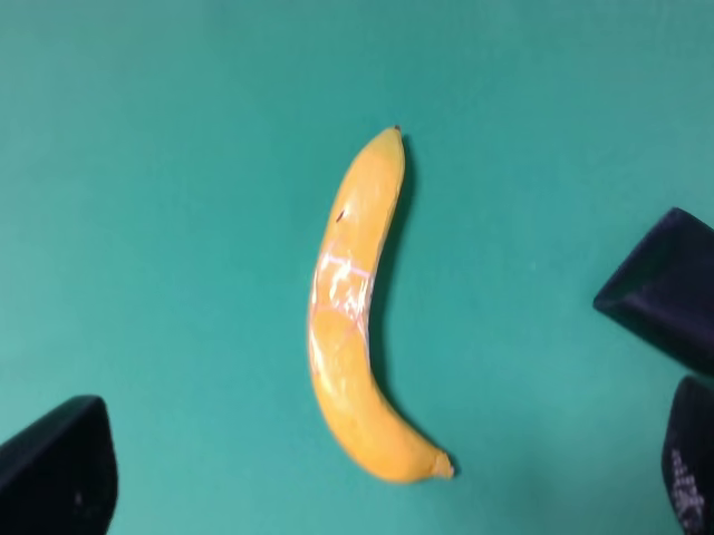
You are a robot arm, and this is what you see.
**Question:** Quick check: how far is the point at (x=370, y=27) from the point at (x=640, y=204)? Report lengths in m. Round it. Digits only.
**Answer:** 0.18

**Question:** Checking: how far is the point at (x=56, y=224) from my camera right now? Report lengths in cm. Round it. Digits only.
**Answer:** 38

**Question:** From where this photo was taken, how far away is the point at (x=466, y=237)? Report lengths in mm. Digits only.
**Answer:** 377

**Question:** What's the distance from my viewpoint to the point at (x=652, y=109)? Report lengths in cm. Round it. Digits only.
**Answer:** 38

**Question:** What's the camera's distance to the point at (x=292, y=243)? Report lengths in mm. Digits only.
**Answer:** 377

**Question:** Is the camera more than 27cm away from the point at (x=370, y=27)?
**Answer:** yes

